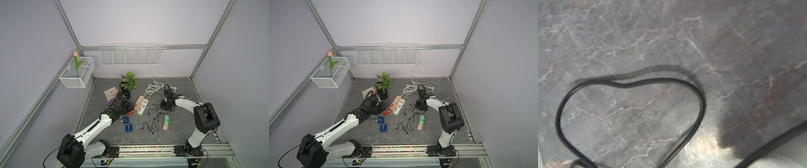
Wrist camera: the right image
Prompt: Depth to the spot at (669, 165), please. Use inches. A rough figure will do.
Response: 5in.

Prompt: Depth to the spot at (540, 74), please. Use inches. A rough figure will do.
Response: 6in.

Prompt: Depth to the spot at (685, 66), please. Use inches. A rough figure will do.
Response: 4in.

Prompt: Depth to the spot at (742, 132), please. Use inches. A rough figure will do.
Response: 4in.

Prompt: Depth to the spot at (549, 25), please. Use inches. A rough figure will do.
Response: 5in.

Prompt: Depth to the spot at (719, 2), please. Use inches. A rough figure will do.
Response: 3in.

